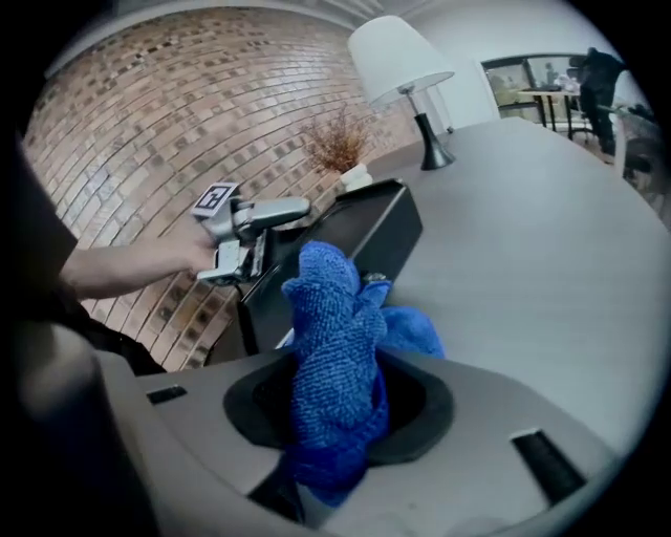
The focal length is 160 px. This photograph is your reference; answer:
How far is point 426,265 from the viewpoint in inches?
6.73

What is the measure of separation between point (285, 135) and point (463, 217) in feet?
2.547

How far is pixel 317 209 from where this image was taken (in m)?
0.727

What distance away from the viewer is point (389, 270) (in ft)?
0.562

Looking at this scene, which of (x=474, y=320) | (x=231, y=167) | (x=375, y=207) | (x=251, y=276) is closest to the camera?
(x=474, y=320)

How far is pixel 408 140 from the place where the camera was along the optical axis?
145.8 cm

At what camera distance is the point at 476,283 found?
0.121m

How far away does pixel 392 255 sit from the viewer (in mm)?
171

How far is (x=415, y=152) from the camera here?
0.500m

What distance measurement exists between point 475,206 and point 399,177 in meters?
0.283

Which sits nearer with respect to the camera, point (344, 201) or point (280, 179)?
point (344, 201)

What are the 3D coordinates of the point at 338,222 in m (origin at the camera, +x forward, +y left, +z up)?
(0.209, -0.002, 0.058)

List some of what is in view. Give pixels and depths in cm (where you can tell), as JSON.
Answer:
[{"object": "cloth", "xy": [337, 325]}, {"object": "tray", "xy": [367, 236], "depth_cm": 14.6}]

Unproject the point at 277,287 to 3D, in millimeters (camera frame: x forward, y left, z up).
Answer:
(181, 70, -26)

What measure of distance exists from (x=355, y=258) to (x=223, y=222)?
18.3cm

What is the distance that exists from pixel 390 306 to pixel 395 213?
10.4cm

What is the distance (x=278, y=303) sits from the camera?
15.4 cm

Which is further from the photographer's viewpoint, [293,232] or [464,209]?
[293,232]
